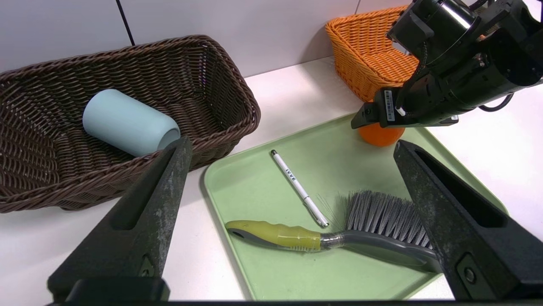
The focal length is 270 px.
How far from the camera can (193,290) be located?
12.14 inches

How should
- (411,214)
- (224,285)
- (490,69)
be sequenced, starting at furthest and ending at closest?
(411,214), (224,285), (490,69)

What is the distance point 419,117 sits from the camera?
12.74 inches

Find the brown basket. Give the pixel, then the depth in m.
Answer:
(220, 84), 0.408 m

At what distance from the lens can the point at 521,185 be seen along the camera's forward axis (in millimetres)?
431

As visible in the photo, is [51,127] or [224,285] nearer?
[224,285]

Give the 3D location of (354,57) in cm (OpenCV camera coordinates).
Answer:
(13.8, -16.3, 45.5)

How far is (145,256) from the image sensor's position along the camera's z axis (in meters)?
0.075

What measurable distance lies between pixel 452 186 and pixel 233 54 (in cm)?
44.2

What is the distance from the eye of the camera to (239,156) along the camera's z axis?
41.0 cm

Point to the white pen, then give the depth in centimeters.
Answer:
(300, 188), 38.6 centimeters

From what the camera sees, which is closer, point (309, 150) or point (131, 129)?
point (131, 129)

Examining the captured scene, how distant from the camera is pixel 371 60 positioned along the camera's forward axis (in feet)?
1.904

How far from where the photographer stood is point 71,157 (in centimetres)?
38.1

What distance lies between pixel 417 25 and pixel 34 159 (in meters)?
0.460

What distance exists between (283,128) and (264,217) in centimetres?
16.1

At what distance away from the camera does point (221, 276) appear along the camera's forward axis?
320 mm

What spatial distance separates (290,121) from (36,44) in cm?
35.8

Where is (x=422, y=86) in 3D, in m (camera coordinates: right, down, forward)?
(0.169, -0.077, 0.305)
